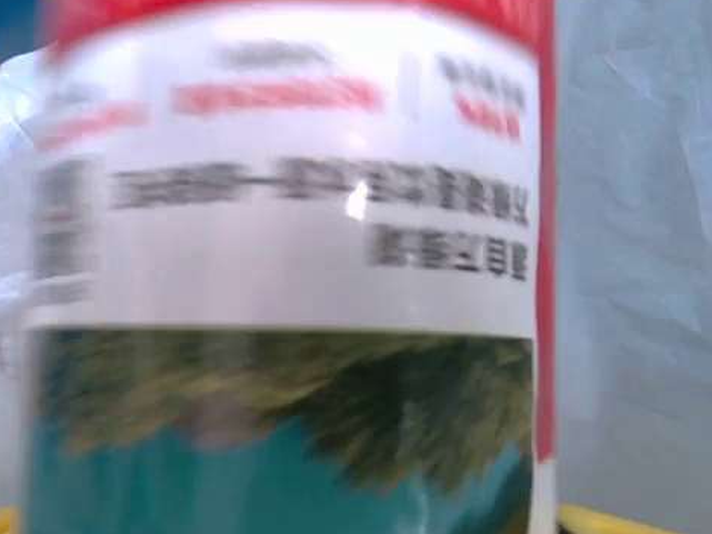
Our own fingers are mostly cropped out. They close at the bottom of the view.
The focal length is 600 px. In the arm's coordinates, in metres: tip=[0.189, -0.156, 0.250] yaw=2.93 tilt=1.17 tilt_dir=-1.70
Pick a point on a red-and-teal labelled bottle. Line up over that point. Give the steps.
Red-and-teal labelled bottle: at (287, 336)
Going straight down, the gripper lands at: (306, 531)
Gap right in the picture ≈ 0.007 m (as if seen from straight overhead; perspective puts the point's pixel left of the landing spot)
Gap up in the picture ≈ 0.000 m
Picture right, in the arm's axes = (cos(yaw), sin(yaw)) = (cos(2.93), sin(2.93)) = (-0.978, 0.210)
Picture up, in the arm's axes = (-sin(yaw), cos(yaw)) = (-0.210, -0.978)
Move = gap right * picture right + gap up * picture up = 0.007 * (-0.978, 0.210) + 0.000 * (-0.210, -0.978) = (-0.007, 0.001) m
Goal = tip + move = (0.189, -0.156) + (-0.007, 0.001) = (0.182, -0.155) m
Distance to move = sqrt((-0.007)^2 + 0.001^2) = 0.007 m
Lined up to begin with (within 0.02 m)? 0.007 < 0.02, so yes
